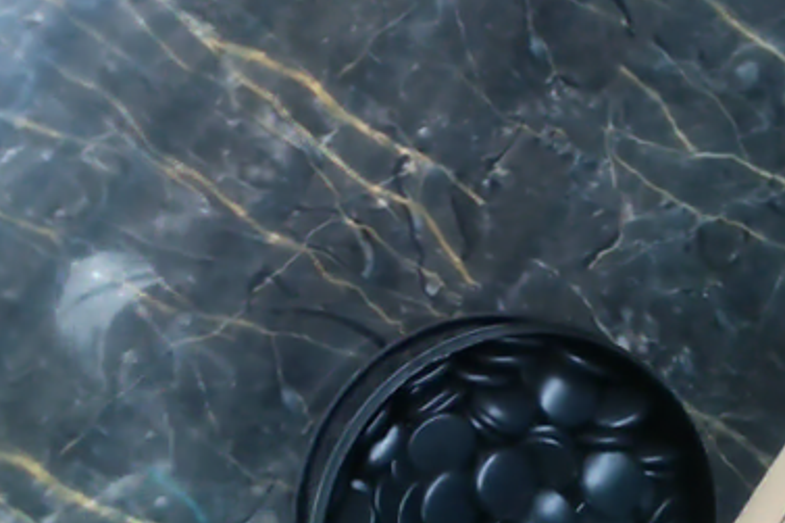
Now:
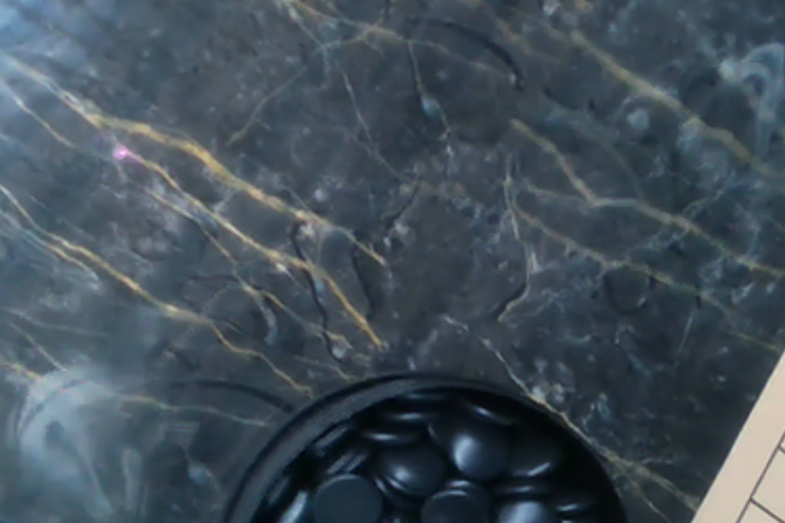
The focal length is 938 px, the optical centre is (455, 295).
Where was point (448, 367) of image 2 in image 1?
[536, 311]
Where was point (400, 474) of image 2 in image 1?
[494, 413]
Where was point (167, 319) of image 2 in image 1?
[270, 247]
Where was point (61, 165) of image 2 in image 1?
[177, 88]
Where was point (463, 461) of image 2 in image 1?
[550, 407]
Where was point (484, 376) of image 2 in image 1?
[571, 321]
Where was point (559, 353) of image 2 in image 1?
[646, 303]
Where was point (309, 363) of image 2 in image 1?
[402, 298]
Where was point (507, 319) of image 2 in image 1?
[597, 267]
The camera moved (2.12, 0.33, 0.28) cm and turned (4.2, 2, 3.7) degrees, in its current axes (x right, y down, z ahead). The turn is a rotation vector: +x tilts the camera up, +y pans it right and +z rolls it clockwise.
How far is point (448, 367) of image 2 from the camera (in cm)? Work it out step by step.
In image 1: (536, 311)
Lens distortion: small
Corrected for the turn = (536, 311) rotated by (-4.2, -2, -3.7) degrees = (506, 376)
Parallax in x = 506 - 448 = 58 px
Pixels from centre = 506 - 455 = 51 px
Depth = (focal length × move right - pixels from centre × move ahead) / parallax = (938 × 2.12 - 51 × 0.28) / 58 = (1988.56 - 14.28) / 58 = 1974.28 / 58 = 34.0 cm
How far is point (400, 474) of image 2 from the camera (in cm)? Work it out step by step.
In image 1: (494, 413)
Lens distortion: small
Corrected for the turn = (494, 413) rotated by (-4.2, -2, -3.7) degrees = (471, 482)
Parallax in x = 471 - 400 = 71 px
Pixels from centre = 471 - 455 = 16 px
Depth = (focal length × move right - pixels from centre × move ahead) / parallax = (938 × 2.12 - 16 × 0.28) / 71 = (1988.56 - 4.48) / 71 = 1984.08 / 71 = 27.9 cm
